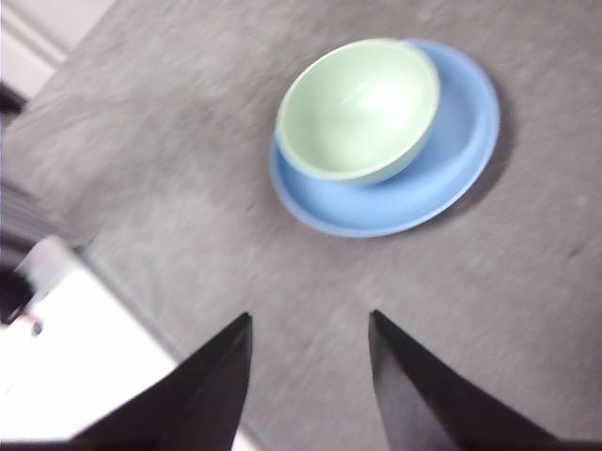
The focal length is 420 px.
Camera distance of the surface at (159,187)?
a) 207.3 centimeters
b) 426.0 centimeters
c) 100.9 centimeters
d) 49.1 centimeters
d) 49.1 centimeters
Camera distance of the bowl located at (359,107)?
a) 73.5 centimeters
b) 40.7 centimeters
b) 40.7 centimeters
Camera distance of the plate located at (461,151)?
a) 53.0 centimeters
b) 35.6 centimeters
b) 35.6 centimeters
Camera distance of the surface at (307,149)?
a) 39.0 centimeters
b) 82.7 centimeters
a) 39.0 centimeters
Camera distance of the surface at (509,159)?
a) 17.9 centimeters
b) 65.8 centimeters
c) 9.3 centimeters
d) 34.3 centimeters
d) 34.3 centimeters
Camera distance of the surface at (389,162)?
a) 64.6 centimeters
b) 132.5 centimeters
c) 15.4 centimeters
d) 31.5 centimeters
d) 31.5 centimeters
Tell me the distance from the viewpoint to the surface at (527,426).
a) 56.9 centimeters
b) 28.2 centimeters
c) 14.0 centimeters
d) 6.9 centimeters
d) 6.9 centimeters
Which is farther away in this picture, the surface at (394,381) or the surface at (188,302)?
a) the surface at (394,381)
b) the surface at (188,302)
b) the surface at (188,302)
